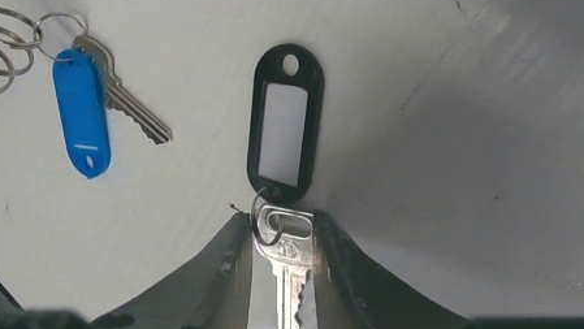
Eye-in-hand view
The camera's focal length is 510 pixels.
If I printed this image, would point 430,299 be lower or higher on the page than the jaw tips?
Lower
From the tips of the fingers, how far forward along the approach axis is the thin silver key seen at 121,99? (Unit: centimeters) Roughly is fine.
5 centimeters
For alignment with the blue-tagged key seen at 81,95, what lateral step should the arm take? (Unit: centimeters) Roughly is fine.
Left 7 centimeters
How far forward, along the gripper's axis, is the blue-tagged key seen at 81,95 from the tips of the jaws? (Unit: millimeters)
56 millimeters
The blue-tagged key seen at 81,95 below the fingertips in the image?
No
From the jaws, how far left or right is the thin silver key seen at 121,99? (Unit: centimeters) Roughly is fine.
Left 6 centimeters
